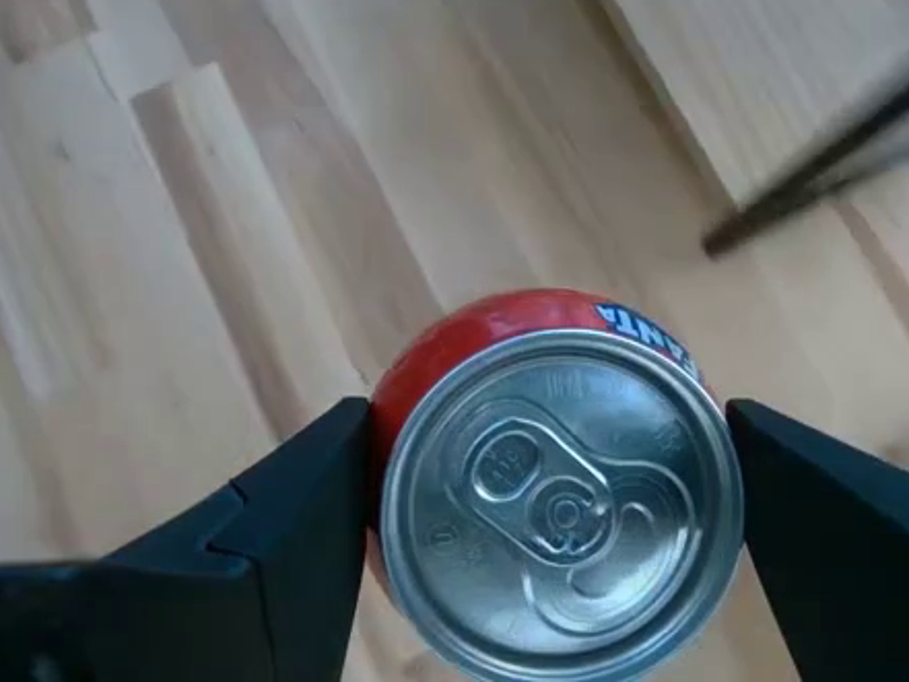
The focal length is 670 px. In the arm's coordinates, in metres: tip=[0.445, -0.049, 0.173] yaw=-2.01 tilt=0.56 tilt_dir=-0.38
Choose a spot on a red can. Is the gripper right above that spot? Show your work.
Red can: at (551, 487)
Spot straight below the gripper: (567, 426)
Offset right in the image ≈ -0.003 m
Offset up in the image ≈ -0.008 m
Image right, in the arm's axes = (cos(yaw), sin(yaw)) = (cos(-2.01), sin(-2.01)) = (-0.425, -0.905)
Image up, in the arm's axes = (-sin(yaw), cos(yaw)) = (0.905, -0.425)
Move = offset right × image right + offset up × image up = -0.003 × (-0.425, -0.905) + (-0.008) × (0.905, -0.425) = (-0.006, 0.006) m
Target = tip + move = (0.445, -0.049) + (-0.006, 0.006) = (0.439, -0.043) m
Distance to move = √((-0.006)² + 0.006²) = 0.008 m
Lined up (within 0.02 m)? 0.008 < 0.02, so yes
